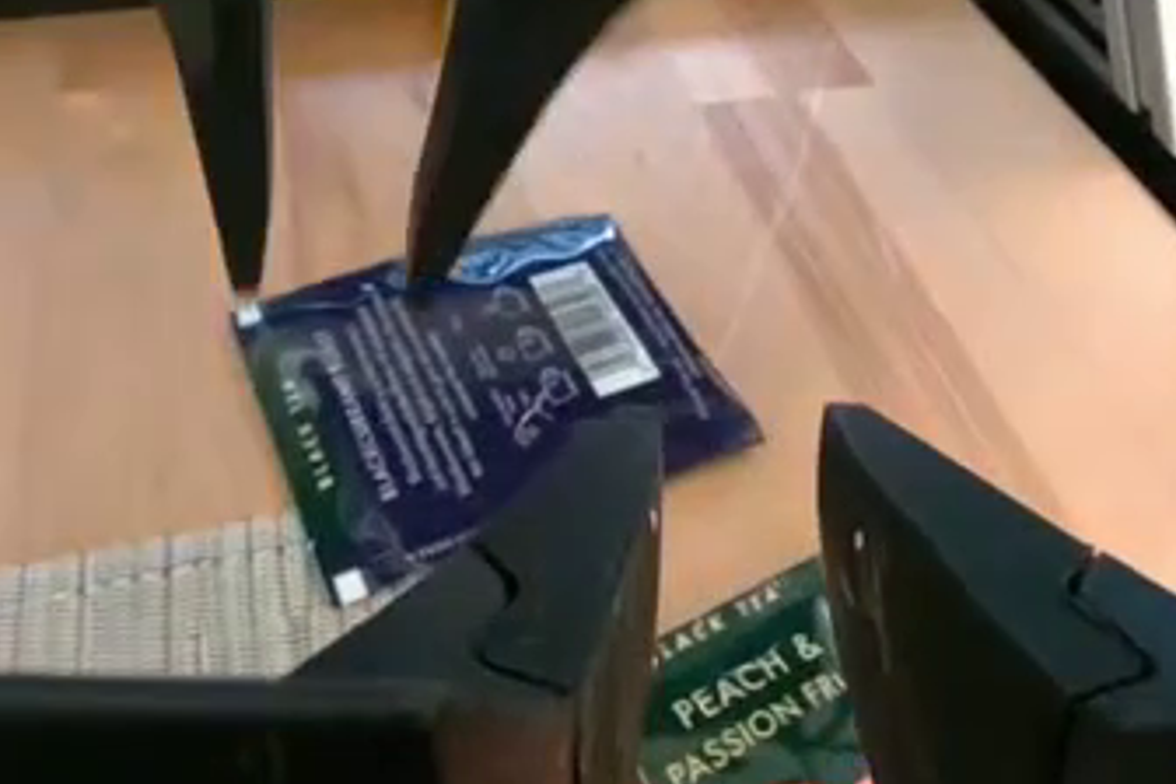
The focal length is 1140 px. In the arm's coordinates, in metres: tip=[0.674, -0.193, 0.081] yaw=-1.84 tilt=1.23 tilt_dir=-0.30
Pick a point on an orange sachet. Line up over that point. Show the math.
Orange sachet: pixel (761, 733)
Spot straight below the gripper: (652, 770)
Offset right in the image ≈ 0.015 m
Offset up in the image ≈ 0.005 m
Image right, in the arm's axes = (cos(yaw), sin(yaw)) = (cos(-1.84), sin(-1.84)) = (-0.266, -0.964)
Image up, in the arm's axes = (-sin(yaw), cos(yaw)) = (0.964, -0.266)
Move = offset right × image right + offset up × image up = 0.015 × (-0.266, -0.964) + 0.005 × (0.964, -0.266) = (0.001, -0.016) m
Goal = tip + move = (0.674, -0.193) + (0.001, -0.016) = (0.675, -0.209) m
Distance to move = √(0.001² + (-0.016)²) = 0.016 m
Lined up before moving (within 0.02 m)? 0.016 < 0.02, so yes
